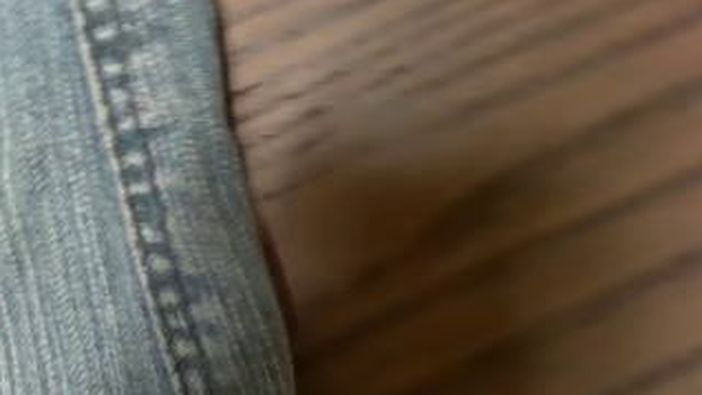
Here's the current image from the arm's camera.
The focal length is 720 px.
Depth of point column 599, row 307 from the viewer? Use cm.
9.6
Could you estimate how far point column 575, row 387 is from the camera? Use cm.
9.6
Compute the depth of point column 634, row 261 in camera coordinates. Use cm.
9.6
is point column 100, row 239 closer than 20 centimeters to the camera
Yes.
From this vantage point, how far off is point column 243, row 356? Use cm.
9.3
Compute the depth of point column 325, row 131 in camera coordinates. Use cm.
9.6
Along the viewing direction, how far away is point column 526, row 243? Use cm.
9.6
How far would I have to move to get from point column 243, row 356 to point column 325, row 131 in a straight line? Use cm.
3.2
